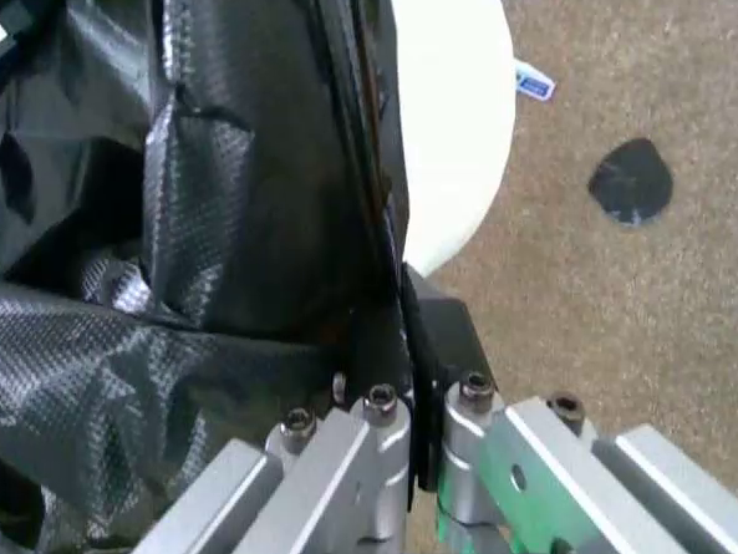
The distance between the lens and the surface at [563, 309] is 15.4 in.
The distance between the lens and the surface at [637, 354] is 14.0 in.
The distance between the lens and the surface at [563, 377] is 14.9 in.
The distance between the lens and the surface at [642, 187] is 15.3 in.
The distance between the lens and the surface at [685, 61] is 15.6 in.
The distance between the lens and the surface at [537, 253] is 16.3 in.
